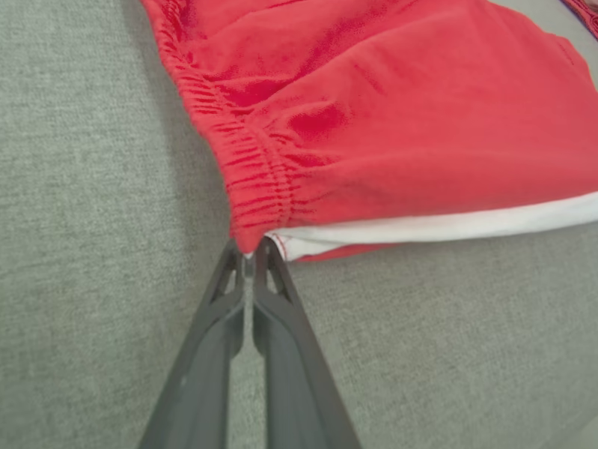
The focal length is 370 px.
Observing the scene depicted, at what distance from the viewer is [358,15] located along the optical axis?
17.1 cm

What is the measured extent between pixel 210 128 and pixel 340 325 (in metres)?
0.08

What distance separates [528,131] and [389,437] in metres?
0.17

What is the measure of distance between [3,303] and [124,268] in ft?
0.10

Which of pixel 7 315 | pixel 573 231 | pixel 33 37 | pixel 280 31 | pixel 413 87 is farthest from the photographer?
pixel 573 231

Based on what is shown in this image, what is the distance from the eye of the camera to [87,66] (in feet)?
0.38

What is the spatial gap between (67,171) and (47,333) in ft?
0.16

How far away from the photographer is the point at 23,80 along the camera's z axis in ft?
0.34

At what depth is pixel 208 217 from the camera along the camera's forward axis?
0.381 feet

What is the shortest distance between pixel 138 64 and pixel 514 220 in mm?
173

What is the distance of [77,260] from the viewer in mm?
95

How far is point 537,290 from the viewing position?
7.14 inches

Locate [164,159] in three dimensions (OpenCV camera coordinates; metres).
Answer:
(-0.045, -0.022, 0.116)

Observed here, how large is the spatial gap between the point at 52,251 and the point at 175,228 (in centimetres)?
3.5

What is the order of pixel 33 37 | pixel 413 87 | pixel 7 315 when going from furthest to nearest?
pixel 413 87 → pixel 33 37 → pixel 7 315

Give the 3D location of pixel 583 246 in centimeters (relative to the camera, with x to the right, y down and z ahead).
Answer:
(14.7, 1.1, 20.9)

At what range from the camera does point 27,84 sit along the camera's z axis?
10.4 centimetres

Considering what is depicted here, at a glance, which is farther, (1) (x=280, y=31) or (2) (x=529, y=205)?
(2) (x=529, y=205)

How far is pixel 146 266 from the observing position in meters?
0.10

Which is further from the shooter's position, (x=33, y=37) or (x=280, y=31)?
(x=280, y=31)

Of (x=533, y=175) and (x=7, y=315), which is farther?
(x=533, y=175)

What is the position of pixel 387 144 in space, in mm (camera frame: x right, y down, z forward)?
(35, -32, 152)

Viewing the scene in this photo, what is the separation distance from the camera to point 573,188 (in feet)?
0.65
